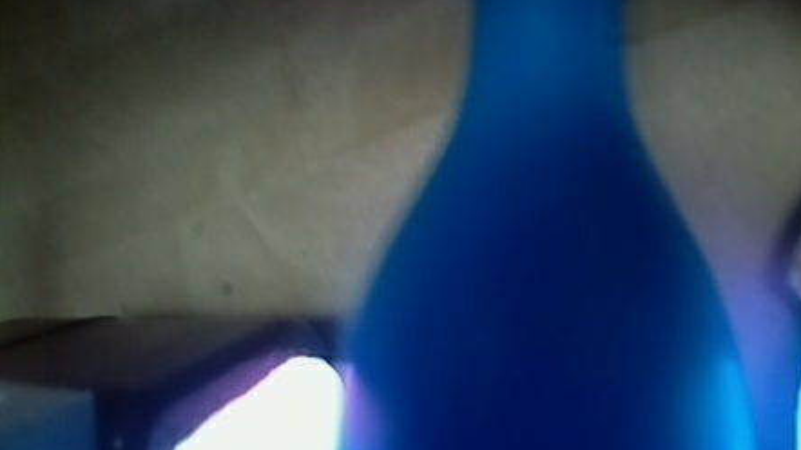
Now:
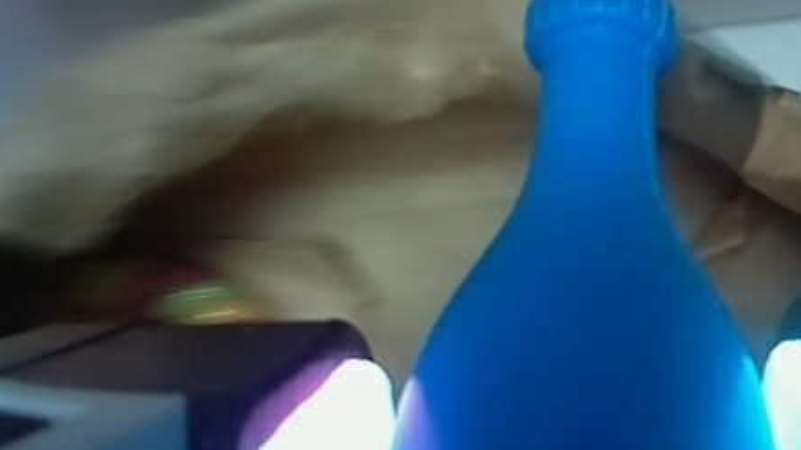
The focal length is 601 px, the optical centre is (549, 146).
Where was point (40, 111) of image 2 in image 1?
out of view
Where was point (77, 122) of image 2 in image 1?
out of view
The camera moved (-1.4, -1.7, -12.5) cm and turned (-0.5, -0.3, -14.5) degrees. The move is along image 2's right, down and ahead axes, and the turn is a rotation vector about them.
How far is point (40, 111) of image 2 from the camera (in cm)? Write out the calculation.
In image 1: out of view, so can't triangulate
Depth ≈ 10.2 cm
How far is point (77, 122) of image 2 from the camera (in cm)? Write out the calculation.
In image 1: out of view, so can't triangulate
Depth ≈ 10.4 cm
